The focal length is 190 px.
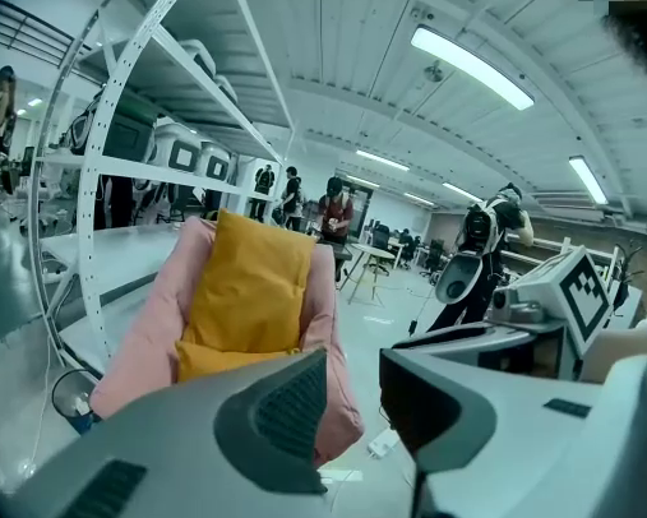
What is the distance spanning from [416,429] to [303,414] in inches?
2.08

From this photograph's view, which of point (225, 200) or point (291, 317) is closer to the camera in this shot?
point (291, 317)

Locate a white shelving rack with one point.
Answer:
[133,170]

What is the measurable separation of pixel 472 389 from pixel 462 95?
287.3 cm

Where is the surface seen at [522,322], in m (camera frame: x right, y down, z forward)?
(0.157, 0.053, 0.102)

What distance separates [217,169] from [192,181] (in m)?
0.53

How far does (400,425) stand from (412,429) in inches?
0.47

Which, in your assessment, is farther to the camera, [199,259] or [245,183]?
[245,183]

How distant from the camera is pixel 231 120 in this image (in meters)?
1.03

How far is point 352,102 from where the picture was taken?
7.551ft

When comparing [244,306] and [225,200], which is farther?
[225,200]

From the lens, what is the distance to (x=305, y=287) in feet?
2.43

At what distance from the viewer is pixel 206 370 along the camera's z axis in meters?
0.43

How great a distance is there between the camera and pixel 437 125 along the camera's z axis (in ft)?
7.50

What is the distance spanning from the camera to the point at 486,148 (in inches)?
86.54

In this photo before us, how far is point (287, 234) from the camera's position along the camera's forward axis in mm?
704

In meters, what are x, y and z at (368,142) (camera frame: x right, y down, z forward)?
(0.927, -2.584, 3.756)

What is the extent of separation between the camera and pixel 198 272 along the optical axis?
0.64m
